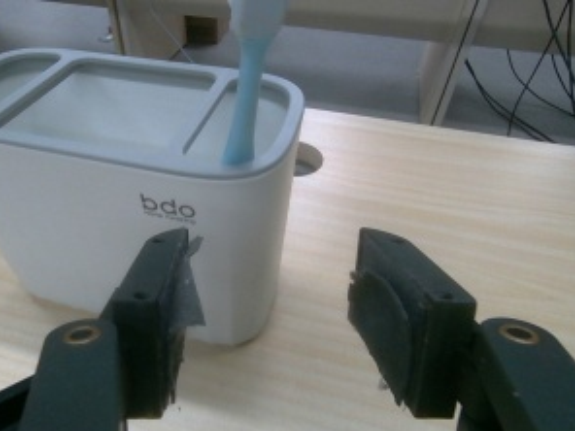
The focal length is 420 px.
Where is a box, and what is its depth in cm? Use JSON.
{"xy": [115, 181], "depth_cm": 14.8}
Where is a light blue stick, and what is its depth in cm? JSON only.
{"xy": [239, 152], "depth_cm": 13.7}
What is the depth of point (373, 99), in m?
1.824
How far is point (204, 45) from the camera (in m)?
2.186
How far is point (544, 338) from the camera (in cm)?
6.5
